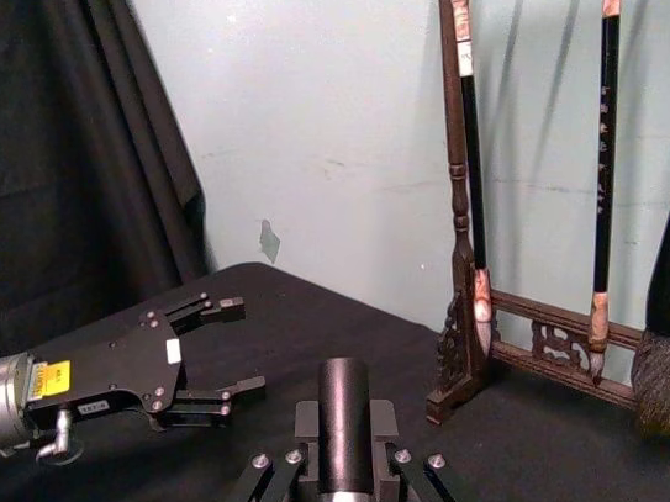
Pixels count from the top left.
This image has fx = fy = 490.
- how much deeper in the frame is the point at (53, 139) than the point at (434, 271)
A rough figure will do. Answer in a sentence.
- It's 31 cm deeper.
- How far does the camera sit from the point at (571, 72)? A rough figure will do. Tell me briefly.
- Maybe 33 cm.
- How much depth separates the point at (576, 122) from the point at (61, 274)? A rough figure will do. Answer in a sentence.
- The gap is 50 cm.
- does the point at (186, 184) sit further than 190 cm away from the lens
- Nope
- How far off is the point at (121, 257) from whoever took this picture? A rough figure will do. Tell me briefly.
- Maybe 92 cm.
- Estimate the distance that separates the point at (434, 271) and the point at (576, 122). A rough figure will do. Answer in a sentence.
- I'd say 21 cm.
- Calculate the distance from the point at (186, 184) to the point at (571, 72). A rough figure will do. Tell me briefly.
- approx 74 cm
